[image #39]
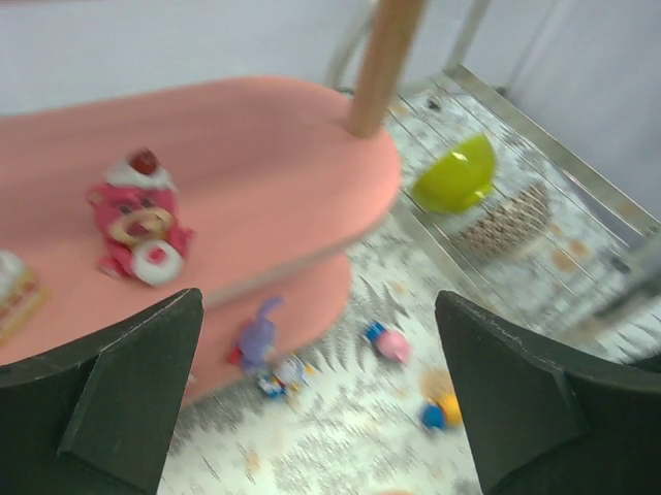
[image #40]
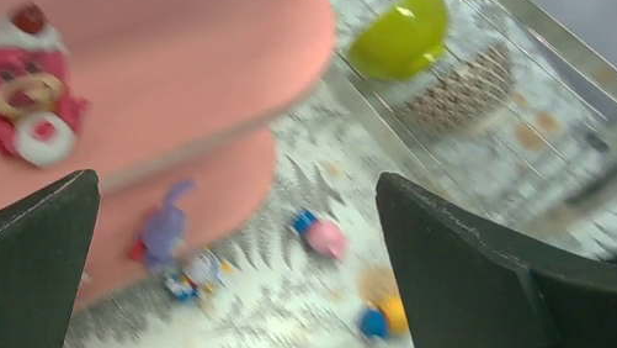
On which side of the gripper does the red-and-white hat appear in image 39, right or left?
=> left
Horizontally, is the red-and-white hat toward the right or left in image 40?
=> left
